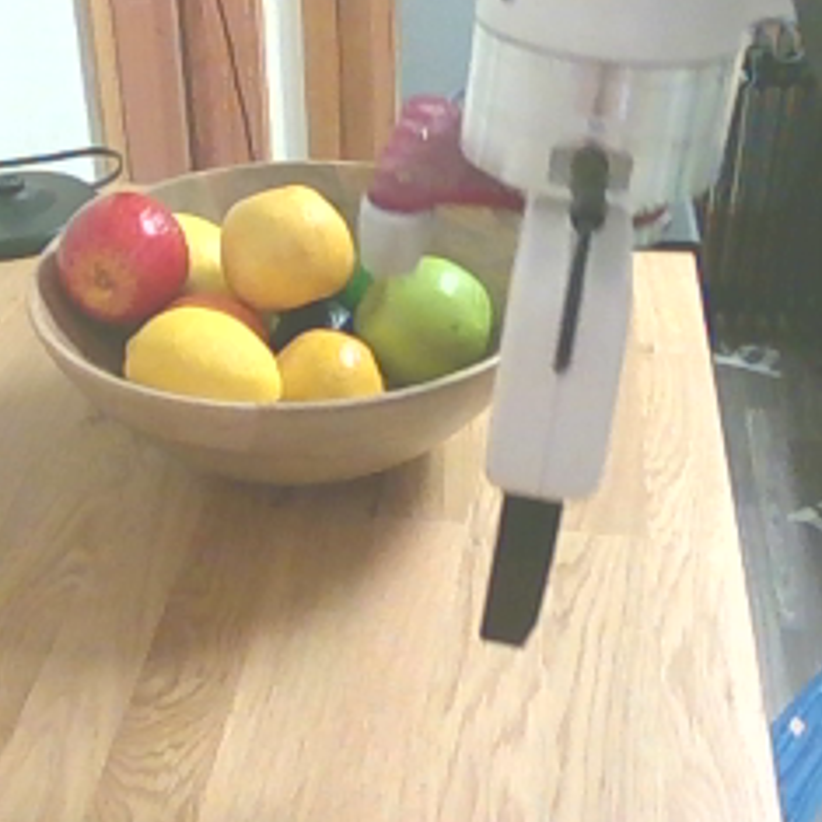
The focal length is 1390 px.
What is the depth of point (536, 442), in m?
0.419
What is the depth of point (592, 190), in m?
0.413
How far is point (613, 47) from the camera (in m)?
0.417
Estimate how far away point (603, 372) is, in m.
0.407
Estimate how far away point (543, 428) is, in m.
0.417
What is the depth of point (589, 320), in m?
0.404
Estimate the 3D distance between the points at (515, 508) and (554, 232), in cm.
10.9
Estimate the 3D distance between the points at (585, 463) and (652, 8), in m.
0.137
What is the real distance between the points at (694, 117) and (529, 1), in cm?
6.3
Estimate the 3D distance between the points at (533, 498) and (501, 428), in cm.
6.6
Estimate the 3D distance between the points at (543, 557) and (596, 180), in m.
0.147
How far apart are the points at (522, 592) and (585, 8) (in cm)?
21.2
